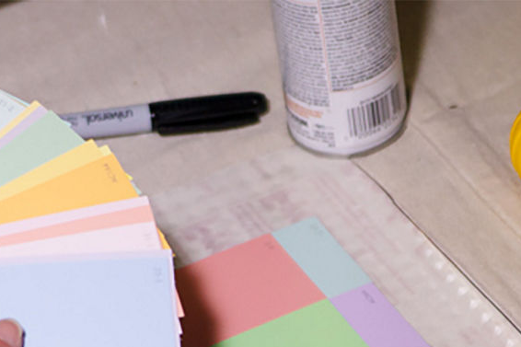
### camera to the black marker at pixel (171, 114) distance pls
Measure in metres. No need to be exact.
0.99m

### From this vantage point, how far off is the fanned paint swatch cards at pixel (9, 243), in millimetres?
790mm

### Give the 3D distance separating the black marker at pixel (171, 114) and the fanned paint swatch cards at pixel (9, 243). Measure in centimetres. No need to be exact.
22cm

